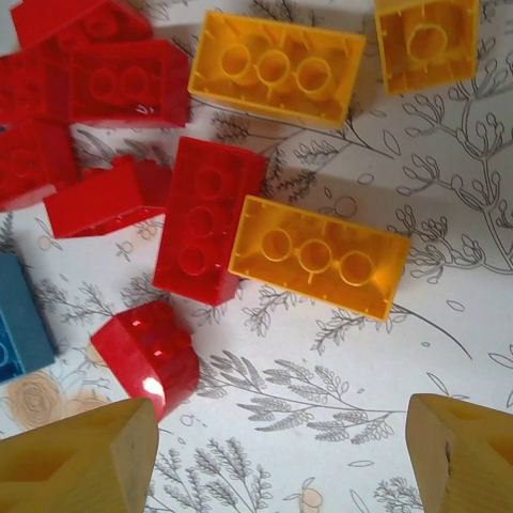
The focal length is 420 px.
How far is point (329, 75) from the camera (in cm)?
14.9
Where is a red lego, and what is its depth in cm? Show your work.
Position in the image: (215, 175)
Edges: (193, 298), (224, 145)
Apparent size = √((224 − 193)² + (298 − 145)²) = 156 px
Actual size ≈ 6.3 cm
Depth = focal length × actual size / apparent size = 420 × 6.3 / 156 = 17.0 cm
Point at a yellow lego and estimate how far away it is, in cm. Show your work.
Position in the image: (279, 70)
Edges: (268, 115), (284, 22)
Apparent size = √((284 − 268)² + (115 − 22)²) = 94 px
Actual size ≈ 3.3 cm
Depth = focal length × actual size / apparent size = 420 × 3.3 / 94 = 14.7 cm
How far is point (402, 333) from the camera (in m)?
0.172
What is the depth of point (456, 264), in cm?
16.3
